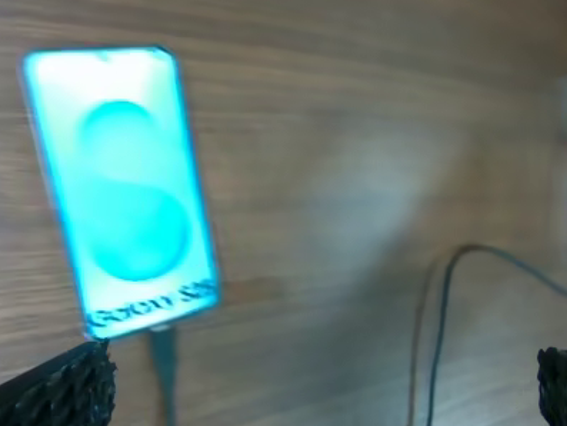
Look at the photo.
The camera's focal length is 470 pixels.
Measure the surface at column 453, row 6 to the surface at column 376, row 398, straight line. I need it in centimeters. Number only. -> 31.0
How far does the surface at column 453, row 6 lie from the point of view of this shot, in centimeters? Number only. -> 35.5
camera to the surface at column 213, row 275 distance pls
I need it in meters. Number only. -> 0.274
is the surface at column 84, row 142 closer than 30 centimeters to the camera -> yes
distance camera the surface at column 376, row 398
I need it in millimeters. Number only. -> 337
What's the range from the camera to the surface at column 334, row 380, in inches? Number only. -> 12.6
